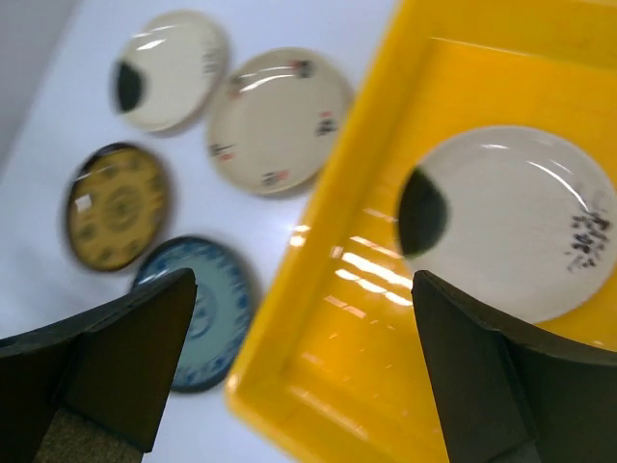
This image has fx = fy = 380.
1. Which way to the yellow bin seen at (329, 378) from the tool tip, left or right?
right
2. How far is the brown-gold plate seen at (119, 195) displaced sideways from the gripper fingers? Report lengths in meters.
About 0.223 m to the left.
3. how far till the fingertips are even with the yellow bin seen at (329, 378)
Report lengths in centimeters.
About 2.7 cm along the axis.
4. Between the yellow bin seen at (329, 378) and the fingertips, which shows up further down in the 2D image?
The yellow bin seen at (329, 378) is further down in the 2D image.
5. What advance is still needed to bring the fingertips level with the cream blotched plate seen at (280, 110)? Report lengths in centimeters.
Still 25.3 cm.
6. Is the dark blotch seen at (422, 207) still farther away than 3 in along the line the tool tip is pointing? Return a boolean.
True
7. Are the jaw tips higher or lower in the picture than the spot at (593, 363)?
In the picture, the jaw tips appear higher than the spot at (593, 363).
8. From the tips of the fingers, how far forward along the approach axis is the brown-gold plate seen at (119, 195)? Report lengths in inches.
Roughly 8.8 in ahead of the tips.
